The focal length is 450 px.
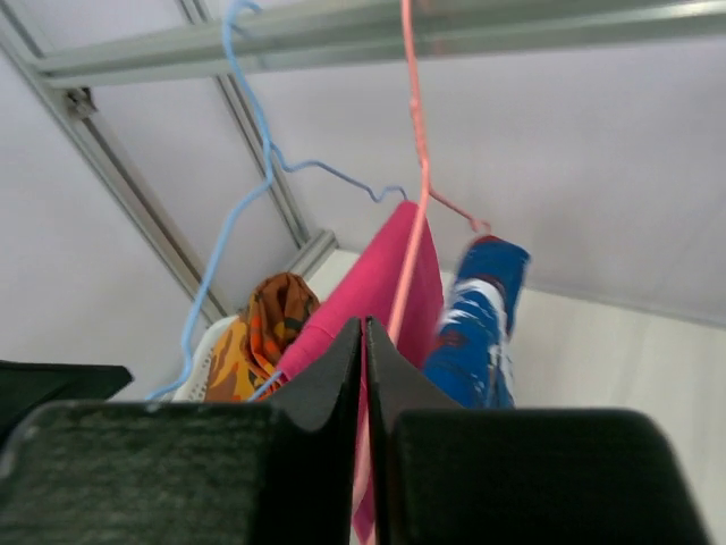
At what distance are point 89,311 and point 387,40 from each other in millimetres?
632

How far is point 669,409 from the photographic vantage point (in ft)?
1.692

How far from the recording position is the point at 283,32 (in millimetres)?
256

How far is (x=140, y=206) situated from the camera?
0.595 m

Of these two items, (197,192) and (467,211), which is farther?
(197,192)

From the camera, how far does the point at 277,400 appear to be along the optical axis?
81mm

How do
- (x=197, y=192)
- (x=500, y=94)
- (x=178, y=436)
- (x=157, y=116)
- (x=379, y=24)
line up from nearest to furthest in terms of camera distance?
(x=178, y=436), (x=379, y=24), (x=500, y=94), (x=157, y=116), (x=197, y=192)

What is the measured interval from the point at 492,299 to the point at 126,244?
23.14 inches

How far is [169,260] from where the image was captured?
25.43 inches

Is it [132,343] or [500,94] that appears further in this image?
[132,343]

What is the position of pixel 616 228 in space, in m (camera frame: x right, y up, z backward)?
(0.325, 0.061, -0.575)

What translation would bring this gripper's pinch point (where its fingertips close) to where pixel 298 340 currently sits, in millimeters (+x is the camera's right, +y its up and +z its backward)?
(-54, -35, -203)

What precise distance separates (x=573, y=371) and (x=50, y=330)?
725 millimetres

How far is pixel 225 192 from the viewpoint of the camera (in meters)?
0.809

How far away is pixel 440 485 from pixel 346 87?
0.689 meters

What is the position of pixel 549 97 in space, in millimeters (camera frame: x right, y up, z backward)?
(209, 205, -508)

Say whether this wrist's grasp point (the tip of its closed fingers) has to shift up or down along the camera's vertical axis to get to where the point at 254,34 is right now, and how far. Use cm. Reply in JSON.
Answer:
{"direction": "up", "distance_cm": 16.3}

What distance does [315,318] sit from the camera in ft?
1.214

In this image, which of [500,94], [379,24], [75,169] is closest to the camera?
[379,24]

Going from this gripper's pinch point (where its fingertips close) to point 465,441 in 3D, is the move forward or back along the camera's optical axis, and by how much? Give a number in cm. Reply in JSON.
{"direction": "back", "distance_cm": 11.7}

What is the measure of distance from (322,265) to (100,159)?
461mm

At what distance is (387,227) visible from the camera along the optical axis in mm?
470

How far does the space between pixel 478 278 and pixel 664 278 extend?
381mm

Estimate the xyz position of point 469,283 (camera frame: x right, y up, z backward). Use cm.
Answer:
(8.1, -0.6, -35.5)

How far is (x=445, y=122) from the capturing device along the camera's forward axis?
0.603 metres

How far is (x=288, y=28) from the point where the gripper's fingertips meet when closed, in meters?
0.195
